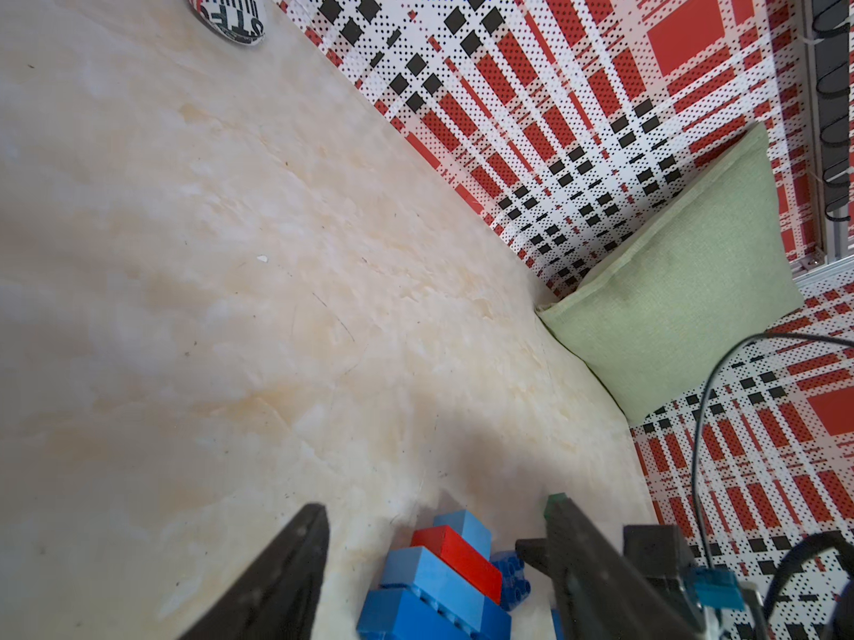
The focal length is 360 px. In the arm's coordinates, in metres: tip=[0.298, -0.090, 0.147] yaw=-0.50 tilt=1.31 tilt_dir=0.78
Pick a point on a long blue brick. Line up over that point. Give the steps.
Long blue brick: pixel (415, 569)
Where the gripper would land: (216, 575)
Error right in the picture ≈ 0.098 m
Error up in the picture ≈ 0.009 m
Picture right, in the arm's axes = (cos(yaw), sin(yaw)) = (cos(-0.50), sin(-0.50)) = (0.878, -0.479)
Picture up, in the arm's axes = (-sin(yaw), cos(yaw)) = (0.479, 0.878)
Move = error right × picture right + error up × picture up = 0.098 × (0.878, -0.479) + 0.009 × (0.479, 0.878) = (0.090, -0.039) m
New position = tip + move = (0.298, -0.090) + (0.090, -0.039) = (0.388, -0.129) m
Distance to move = √(0.090² + (-0.039)²) = 0.098 m
Lined up before moving (within 0.02 m)? 0.098 ≥ 0.02, so no
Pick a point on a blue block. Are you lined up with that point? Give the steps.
Blue block: pixel (461, 521)
Where the gripper would land: (216, 575)
Error right in the picture ≈ 0.142 m
Error up in the picture ≈ 0.040 m
Picture right, in the arm's axes = (cos(yaw), sin(yaw)) = (cos(-0.50), sin(-0.50)) = (0.878, -0.479)
Picture up, in the arm's axes = (-sin(yaw), cos(yaw)) = (0.479, 0.878)
Move = error right × picture right + error up × picture up = 0.142 × (0.878, -0.479) + 0.040 × (0.479, 0.878) = (0.144, -0.033) m
New position = tip + move = (0.298, -0.090) + (0.144, -0.033) = (0.442, -0.123) m
Distance to move = √(0.144² + (-0.033)²) = 0.148 m
Lined up (within 0.02 m)? 0.148 ≥ 0.02, so no
